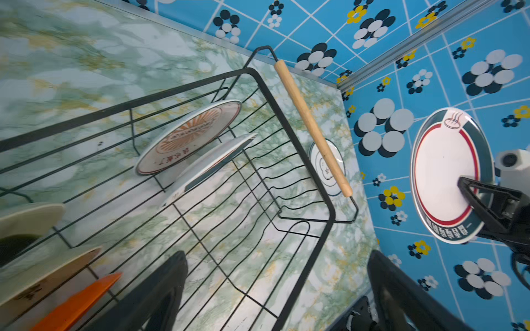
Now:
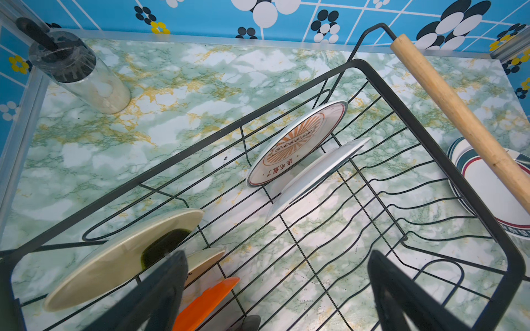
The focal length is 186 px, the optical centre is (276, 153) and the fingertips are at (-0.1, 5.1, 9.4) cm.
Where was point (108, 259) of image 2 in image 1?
out of view
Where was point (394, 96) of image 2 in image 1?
[275, 103]
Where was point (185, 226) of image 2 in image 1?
[29, 231]
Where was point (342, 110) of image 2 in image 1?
[237, 108]
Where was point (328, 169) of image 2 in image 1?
[222, 156]
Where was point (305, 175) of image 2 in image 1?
[199, 163]
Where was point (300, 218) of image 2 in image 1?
[195, 205]
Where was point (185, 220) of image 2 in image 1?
[35, 219]
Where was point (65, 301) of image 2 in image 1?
out of view
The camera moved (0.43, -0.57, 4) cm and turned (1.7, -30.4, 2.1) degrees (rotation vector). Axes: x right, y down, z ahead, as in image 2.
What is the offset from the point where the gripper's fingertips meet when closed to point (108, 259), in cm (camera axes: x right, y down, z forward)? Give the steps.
Match in image 1: out of view, so can't triangulate
Depth by eye ≈ 17.7 cm
Right of the camera ≈ -16.1 cm
Down from the camera ≈ 9.4 cm
Offset = (right, down, depth) - fingertips = (-16.1, 9.4, 17.7) - (-0.1, 5.1, 9.4) = (-16.0, 4.3, 8.3) cm
Between the fingers? no
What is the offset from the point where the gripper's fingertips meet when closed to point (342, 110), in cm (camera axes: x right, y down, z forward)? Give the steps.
Match in image 1: (237, 108)
Lens distortion: small
Without the rotation = (237, 108) rotated by (-1.7, 30.4, -2.1) degrees = (337, 112)
Shift in x = 337 - 342 = -5 px, too small to triangulate
Depth by eye ≈ 26.7 cm
Right of the camera ≈ 9.4 cm
Down from the camera ≈ -5.8 cm
Offset = (right, down, depth) - fingertips = (9.4, -5.8, 26.7) - (-0.1, 5.1, 9.4) = (9.5, -10.9, 17.3) cm
Between the fingers? no
